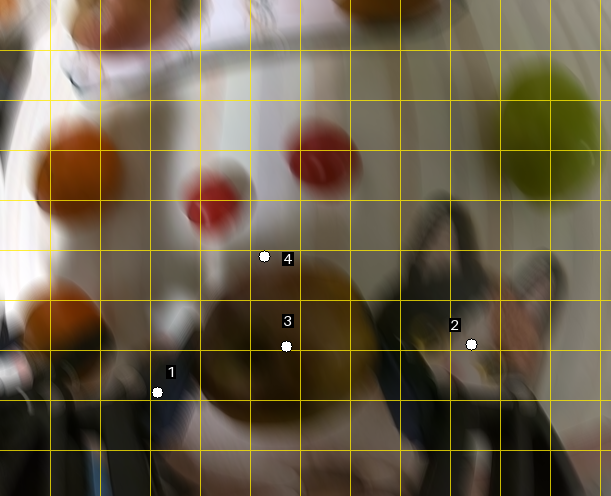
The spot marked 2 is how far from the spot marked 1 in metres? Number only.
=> 0.13
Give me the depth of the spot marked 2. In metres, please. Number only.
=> 0.12
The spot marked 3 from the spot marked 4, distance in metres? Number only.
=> 0.07
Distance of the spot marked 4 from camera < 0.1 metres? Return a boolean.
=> false
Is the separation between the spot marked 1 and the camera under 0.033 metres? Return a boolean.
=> false
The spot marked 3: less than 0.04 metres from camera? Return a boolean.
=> false
